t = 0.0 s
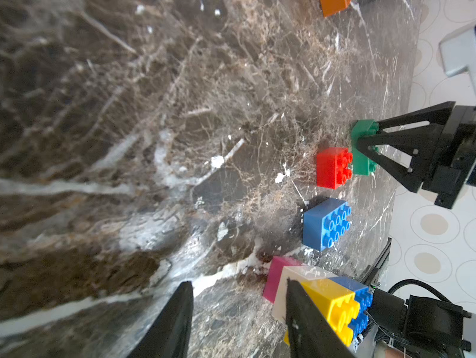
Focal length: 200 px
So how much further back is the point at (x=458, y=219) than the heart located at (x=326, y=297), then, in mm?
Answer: 435 millimeters
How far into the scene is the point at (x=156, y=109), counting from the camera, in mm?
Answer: 86 millimeters
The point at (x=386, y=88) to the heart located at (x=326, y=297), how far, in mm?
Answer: 399 millimeters
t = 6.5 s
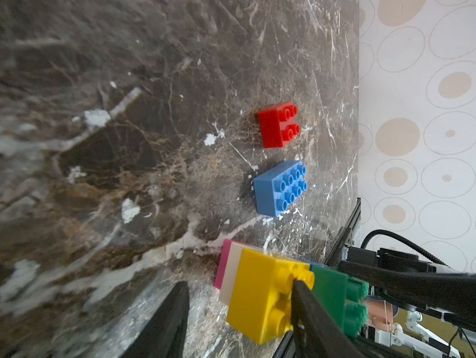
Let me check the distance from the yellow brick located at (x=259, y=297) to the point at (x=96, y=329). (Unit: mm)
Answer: 70 millimeters
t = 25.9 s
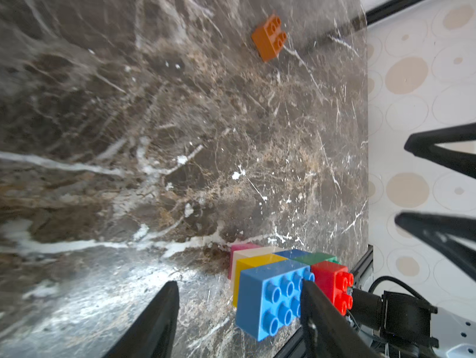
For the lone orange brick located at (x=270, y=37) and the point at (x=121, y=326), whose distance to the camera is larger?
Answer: the lone orange brick located at (x=270, y=37)
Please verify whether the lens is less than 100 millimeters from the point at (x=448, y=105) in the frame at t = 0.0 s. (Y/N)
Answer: N
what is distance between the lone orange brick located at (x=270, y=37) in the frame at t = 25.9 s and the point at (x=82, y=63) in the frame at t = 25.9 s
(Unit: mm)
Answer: 185 millimeters
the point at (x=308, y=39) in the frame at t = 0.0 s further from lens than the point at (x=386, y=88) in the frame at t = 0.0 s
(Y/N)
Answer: N
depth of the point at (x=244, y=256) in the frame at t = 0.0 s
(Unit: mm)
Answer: 139 millimeters
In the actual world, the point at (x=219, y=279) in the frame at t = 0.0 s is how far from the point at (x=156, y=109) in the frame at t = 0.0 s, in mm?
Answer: 98 millimeters
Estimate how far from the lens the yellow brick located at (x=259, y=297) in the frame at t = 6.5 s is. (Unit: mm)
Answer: 84 millimeters
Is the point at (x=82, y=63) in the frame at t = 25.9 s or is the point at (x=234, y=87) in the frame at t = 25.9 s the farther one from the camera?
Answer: the point at (x=234, y=87) in the frame at t = 25.9 s
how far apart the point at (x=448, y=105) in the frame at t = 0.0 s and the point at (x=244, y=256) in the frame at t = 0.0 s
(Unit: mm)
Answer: 267 millimeters
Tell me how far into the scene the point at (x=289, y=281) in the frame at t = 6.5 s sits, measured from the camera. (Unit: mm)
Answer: 88 millimeters
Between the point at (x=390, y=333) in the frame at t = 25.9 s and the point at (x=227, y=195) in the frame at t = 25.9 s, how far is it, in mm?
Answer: 404 millimeters
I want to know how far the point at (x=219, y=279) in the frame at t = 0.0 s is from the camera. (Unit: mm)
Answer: 125 millimeters
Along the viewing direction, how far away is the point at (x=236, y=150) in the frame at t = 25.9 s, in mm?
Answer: 210 millimeters
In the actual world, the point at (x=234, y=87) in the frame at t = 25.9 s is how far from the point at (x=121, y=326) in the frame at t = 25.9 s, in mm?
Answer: 209 millimeters
